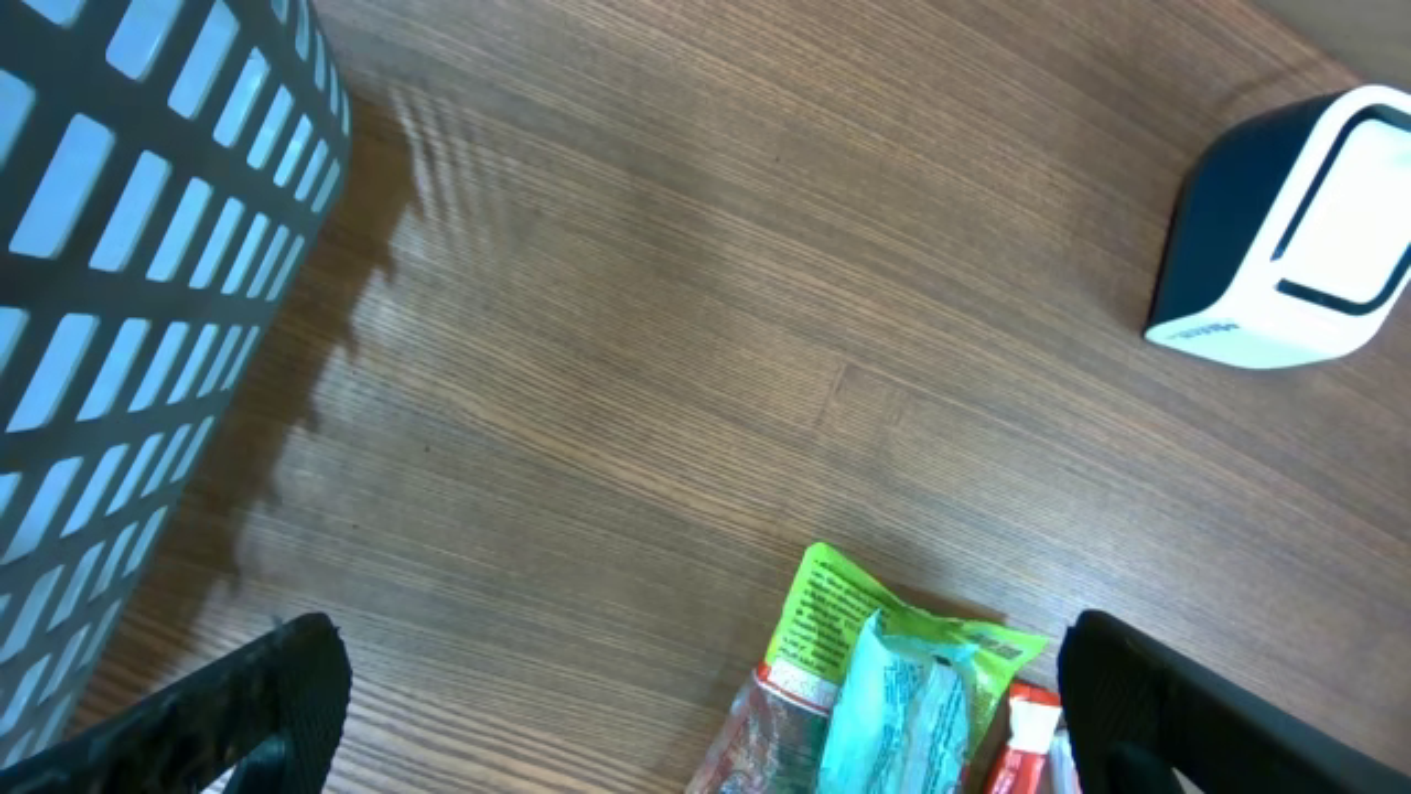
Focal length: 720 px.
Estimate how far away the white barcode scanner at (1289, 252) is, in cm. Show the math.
True size: about 13.2 cm
Edge pixels: (1261, 367), (1327, 97)
Size in the image = sqrt((1327 - 1261)^2 + (367 - 97)^2) = 278 px
Depth = focal length * true size / size in the image = 720 * 13.2 / 278 = 34.2 cm
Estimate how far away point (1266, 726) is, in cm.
6.4
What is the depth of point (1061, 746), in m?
0.386
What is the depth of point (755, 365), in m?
0.347
